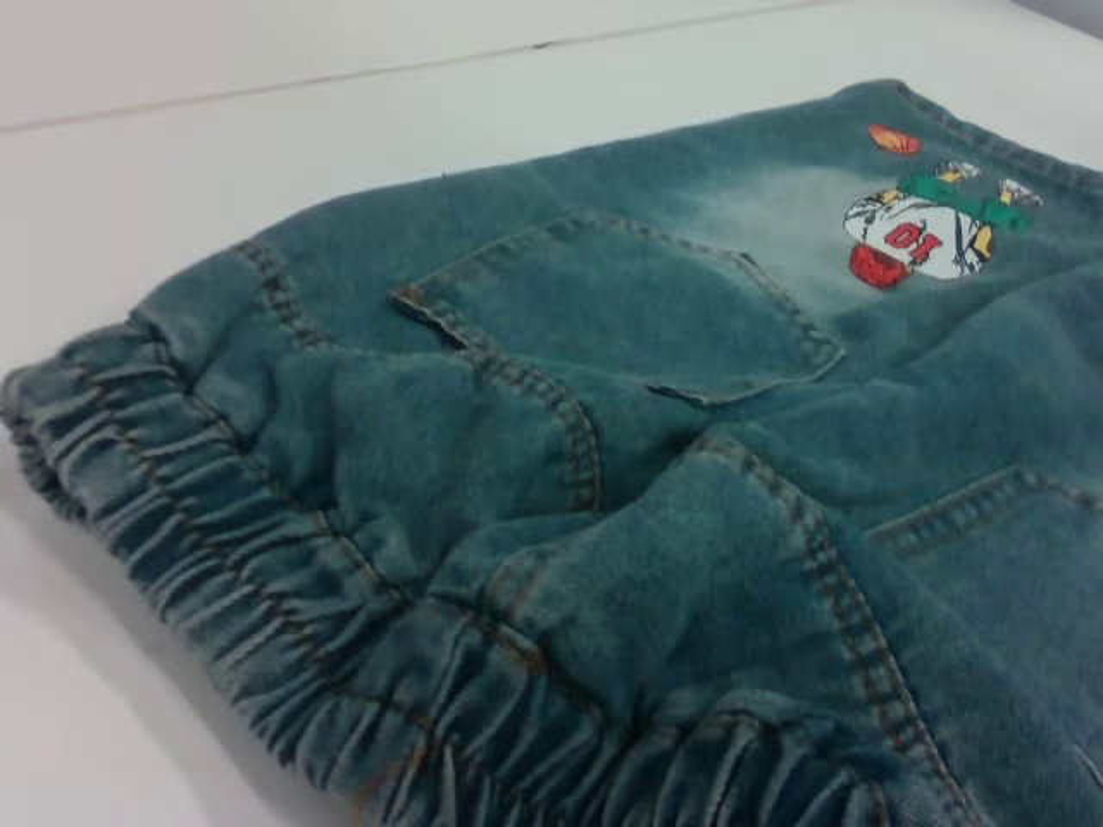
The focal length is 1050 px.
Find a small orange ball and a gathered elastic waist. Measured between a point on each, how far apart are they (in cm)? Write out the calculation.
Small orange ball: at (895, 140), depth ≈ 53.5 cm
Gathered elastic waist: at (261, 622), depth ≈ 24.3 cm
Difference in the image plane ≈ 30.8 cm
Depth difference = 53.5 - 24.3 = 29.2 cm
Straight-line distance = √(difference in the image plane² + depth difference²) = √(30.8² + 29.2²) = 42.4 cm
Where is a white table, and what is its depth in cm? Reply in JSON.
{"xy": [261, 121], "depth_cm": 42.0}
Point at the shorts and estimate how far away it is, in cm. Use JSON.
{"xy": [690, 467], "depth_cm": 27.9}
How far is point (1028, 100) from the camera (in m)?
0.65
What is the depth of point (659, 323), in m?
0.36
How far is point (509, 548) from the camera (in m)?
0.26
